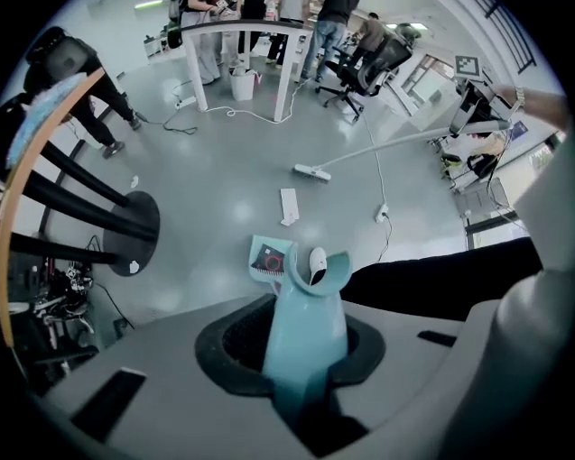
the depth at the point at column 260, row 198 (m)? about 0.832 m
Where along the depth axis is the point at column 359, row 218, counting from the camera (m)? about 0.950 m
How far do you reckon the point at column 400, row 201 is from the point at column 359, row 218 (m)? about 0.627 m
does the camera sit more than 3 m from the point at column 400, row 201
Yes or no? no
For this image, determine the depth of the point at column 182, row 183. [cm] about 75.2 cm
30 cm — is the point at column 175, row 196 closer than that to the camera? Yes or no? no
